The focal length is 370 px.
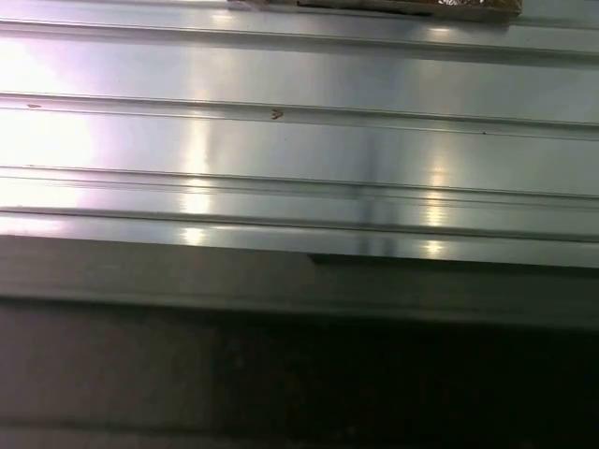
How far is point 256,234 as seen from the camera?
0.21 metres

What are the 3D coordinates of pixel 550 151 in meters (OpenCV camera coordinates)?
(0.145, -0.045, 0.210)

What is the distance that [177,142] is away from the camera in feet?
0.68

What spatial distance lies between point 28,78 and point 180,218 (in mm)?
112

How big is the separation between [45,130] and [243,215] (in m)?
0.12

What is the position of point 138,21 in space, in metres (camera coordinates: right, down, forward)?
(-0.086, -0.113, 0.200)

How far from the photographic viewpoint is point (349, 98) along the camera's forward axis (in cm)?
20.3

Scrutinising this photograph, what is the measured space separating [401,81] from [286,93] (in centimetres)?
6.4

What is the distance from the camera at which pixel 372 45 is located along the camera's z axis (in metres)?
0.20

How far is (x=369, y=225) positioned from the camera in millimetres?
214

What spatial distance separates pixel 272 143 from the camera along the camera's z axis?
209 mm

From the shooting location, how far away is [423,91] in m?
0.20

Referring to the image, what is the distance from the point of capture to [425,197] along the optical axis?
0.700 ft

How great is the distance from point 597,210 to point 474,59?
0.12 meters

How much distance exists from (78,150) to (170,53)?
75mm

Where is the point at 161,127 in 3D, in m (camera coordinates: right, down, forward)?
(-0.076, -0.057, 0.207)

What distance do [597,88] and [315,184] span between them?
0.17m

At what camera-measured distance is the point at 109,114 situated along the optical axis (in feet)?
0.68
